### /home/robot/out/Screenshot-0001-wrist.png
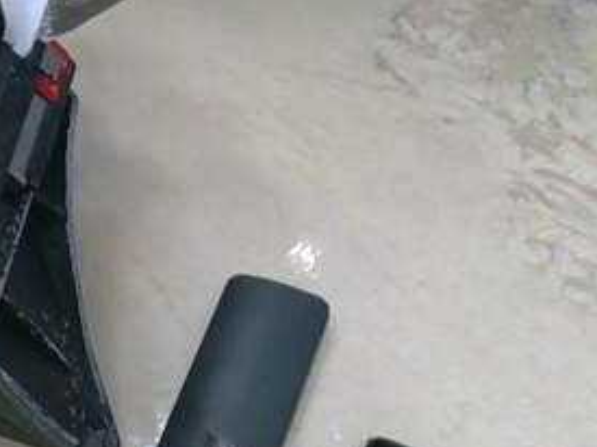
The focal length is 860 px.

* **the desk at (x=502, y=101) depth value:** 37 cm
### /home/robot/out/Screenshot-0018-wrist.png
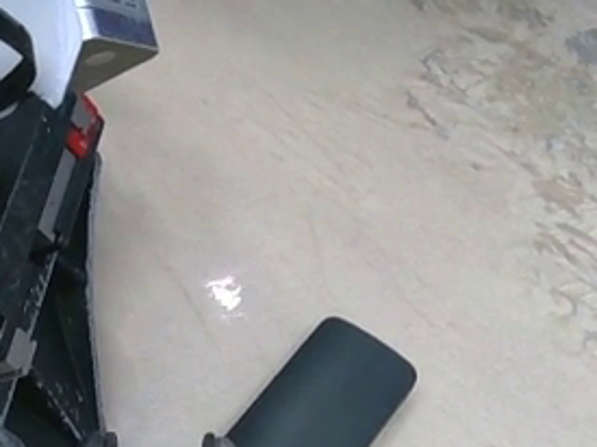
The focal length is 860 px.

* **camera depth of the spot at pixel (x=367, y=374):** 29 cm
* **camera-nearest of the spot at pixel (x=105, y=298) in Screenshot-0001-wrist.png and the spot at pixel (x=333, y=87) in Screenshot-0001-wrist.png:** the spot at pixel (x=105, y=298) in Screenshot-0001-wrist.png
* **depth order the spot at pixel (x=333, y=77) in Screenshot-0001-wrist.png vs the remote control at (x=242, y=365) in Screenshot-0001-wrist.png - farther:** the spot at pixel (x=333, y=77) in Screenshot-0001-wrist.png
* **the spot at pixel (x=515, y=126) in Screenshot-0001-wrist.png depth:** 36 cm
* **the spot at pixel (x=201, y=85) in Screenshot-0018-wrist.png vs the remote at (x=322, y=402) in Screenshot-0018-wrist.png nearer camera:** the remote at (x=322, y=402) in Screenshot-0018-wrist.png
